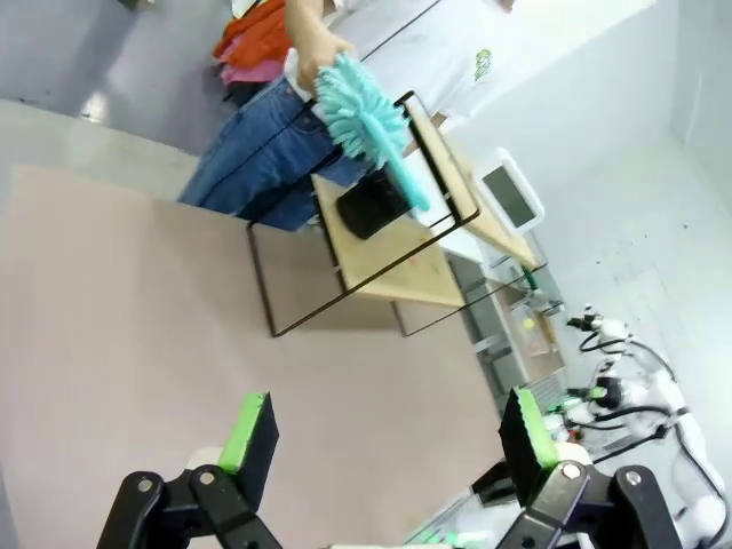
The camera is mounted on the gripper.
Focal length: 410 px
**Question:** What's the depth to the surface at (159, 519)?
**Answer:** ~8.2 cm.

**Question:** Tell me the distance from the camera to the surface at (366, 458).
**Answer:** ~66.1 cm.

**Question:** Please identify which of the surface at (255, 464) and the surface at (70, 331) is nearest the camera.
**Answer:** The surface at (255, 464).

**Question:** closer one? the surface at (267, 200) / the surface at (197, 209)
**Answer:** The surface at (197, 209).

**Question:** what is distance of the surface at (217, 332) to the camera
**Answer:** ~54.6 cm.

